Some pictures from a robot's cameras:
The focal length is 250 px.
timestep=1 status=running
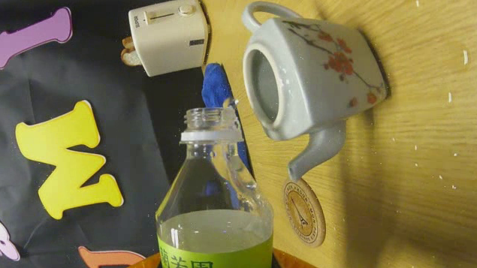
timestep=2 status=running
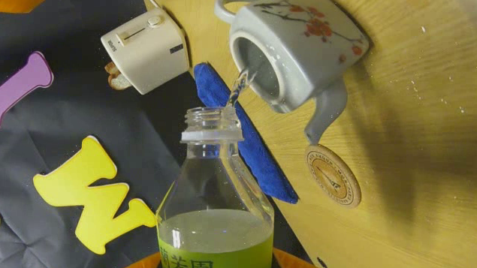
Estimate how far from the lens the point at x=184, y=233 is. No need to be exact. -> 88 millimeters.
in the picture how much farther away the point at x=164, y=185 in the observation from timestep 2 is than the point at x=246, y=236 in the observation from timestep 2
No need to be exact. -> 470 millimeters.
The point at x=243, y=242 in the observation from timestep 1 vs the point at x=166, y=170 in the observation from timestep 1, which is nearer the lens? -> The point at x=243, y=242 in the observation from timestep 1.
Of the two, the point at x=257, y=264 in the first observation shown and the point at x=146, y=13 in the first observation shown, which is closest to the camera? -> The point at x=257, y=264 in the first observation shown.
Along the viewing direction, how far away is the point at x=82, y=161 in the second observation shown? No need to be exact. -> 512 millimeters.
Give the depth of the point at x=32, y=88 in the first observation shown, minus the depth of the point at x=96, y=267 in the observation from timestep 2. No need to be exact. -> -71 millimeters.
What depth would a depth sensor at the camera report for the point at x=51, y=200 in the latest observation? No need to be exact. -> 496 millimeters.
